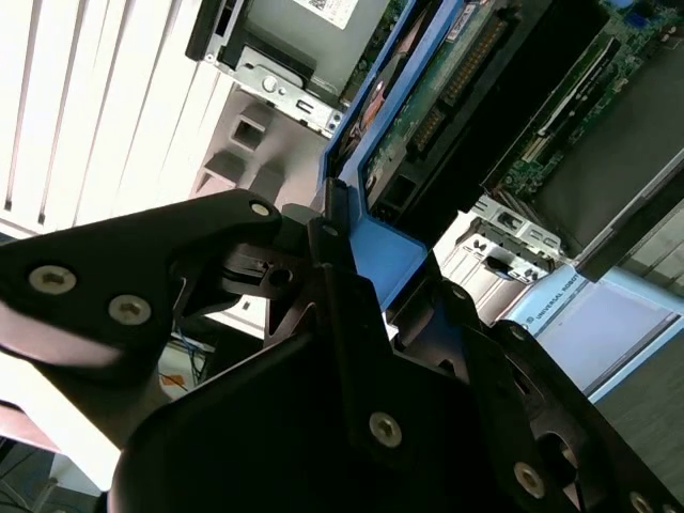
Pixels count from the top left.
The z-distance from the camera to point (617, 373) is 23.7 in.
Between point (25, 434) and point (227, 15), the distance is 10.2 in.
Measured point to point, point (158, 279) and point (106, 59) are 18.2 in apart.
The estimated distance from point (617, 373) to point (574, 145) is 14.1 in.
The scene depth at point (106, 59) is 17.0 in.
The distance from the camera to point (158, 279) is 3.0 in.
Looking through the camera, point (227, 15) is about 10.3 in away.
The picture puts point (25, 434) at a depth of 3.1 in.
